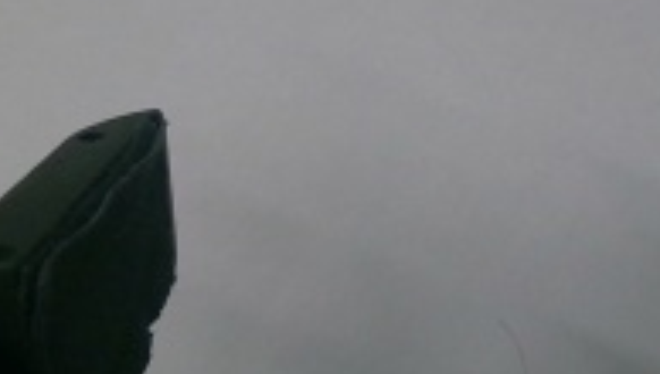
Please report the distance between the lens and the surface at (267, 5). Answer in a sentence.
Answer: It's about 174 millimetres away.
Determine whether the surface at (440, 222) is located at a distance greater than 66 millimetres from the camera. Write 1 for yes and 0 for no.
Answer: 1
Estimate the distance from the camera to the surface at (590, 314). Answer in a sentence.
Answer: The depth is 122 millimetres.
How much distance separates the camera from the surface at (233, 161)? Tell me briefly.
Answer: Approximately 150 millimetres.
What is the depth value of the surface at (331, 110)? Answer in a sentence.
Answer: I'd say 154 millimetres.
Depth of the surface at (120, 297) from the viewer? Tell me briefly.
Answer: Somewhere near 84 millimetres.
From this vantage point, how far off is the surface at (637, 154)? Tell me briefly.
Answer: Roughly 137 millimetres from the viewpoint.
